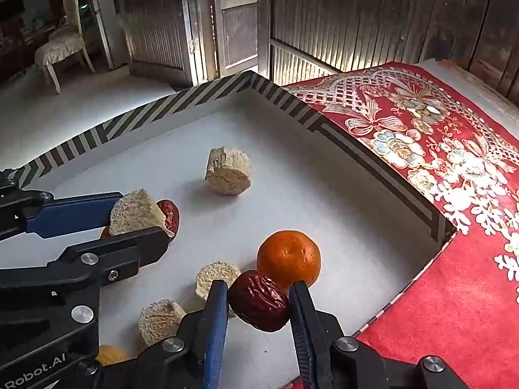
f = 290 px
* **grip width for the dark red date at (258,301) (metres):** 0.03
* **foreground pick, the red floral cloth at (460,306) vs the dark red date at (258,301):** dark red date
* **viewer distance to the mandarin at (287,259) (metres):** 0.14
